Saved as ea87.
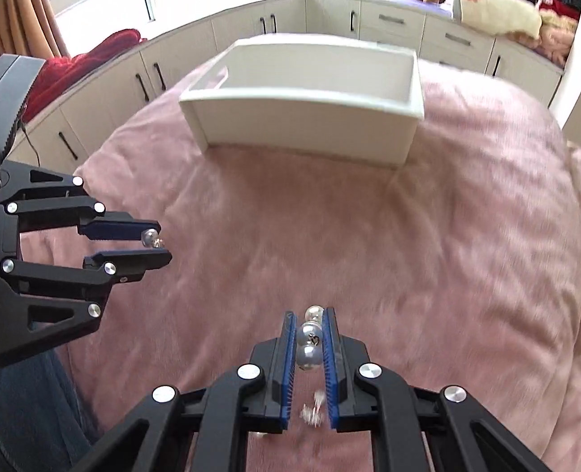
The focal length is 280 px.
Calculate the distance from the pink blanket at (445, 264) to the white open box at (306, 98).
About 216 mm

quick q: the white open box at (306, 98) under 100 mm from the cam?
No

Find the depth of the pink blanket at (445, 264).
About 228 mm

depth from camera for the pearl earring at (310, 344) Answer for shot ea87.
About 104 mm

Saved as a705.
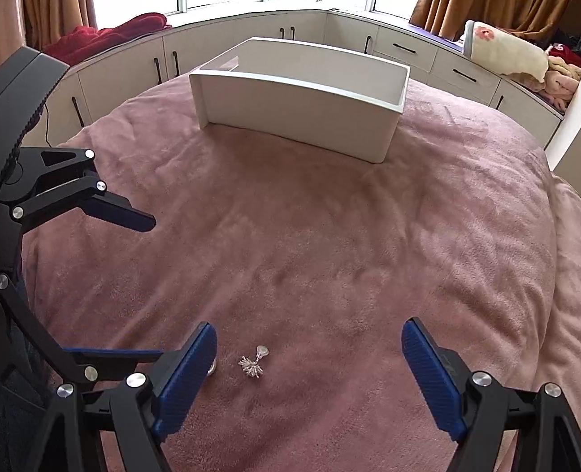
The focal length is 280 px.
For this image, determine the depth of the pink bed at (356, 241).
About 270 mm

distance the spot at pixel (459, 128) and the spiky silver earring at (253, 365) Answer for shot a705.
About 445 mm

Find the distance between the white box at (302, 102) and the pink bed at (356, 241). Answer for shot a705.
About 186 mm

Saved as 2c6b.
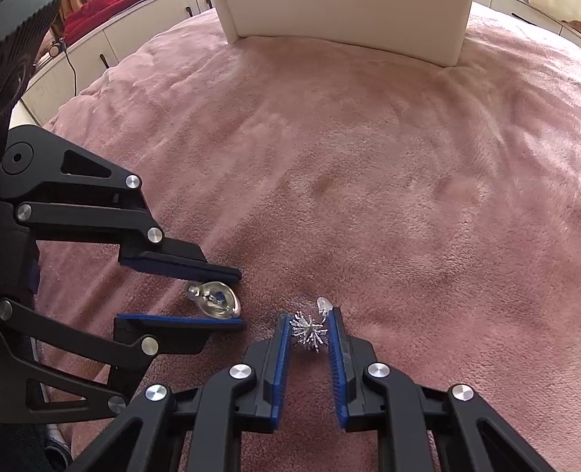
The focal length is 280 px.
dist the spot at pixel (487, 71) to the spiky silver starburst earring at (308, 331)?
About 287 mm

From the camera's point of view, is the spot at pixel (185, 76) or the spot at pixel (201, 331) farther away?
The spot at pixel (185, 76)

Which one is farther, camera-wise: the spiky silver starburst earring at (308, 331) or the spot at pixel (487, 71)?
The spot at pixel (487, 71)

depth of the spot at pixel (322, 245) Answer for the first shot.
About 273 mm

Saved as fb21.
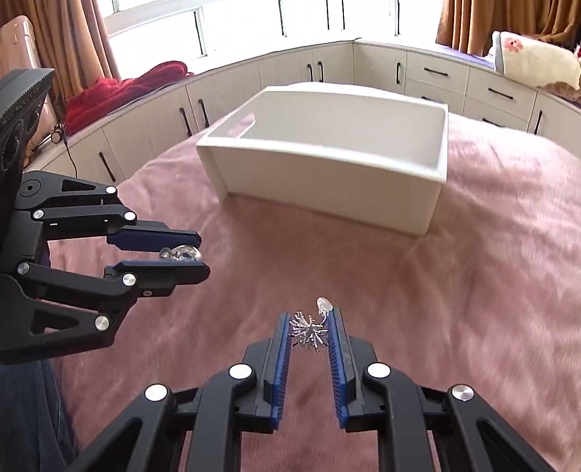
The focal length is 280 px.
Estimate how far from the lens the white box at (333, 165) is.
About 266 mm

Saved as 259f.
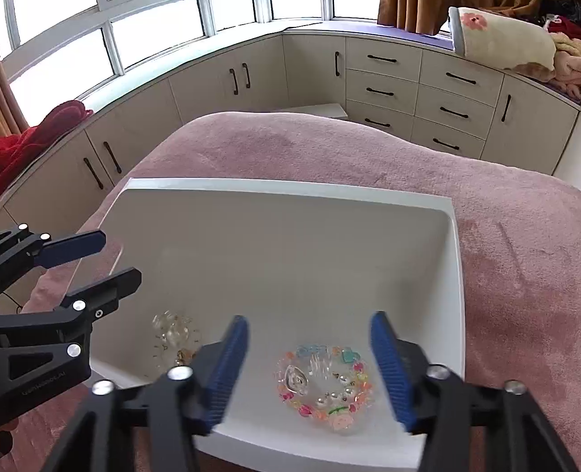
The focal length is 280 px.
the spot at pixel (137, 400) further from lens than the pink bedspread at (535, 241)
No

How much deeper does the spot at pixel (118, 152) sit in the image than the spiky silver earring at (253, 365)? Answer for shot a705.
About 164 mm

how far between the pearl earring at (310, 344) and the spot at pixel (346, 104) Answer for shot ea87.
About 239 mm

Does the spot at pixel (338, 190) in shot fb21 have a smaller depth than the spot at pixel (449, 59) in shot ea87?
Yes

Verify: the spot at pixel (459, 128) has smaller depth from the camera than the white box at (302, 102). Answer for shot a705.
No

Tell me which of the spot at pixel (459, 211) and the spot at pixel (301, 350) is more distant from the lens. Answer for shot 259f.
The spot at pixel (459, 211)

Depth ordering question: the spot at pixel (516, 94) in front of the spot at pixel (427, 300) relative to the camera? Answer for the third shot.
No

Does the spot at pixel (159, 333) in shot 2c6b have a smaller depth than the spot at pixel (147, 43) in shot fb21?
Yes

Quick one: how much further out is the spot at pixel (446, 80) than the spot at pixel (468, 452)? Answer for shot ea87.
About 355 mm

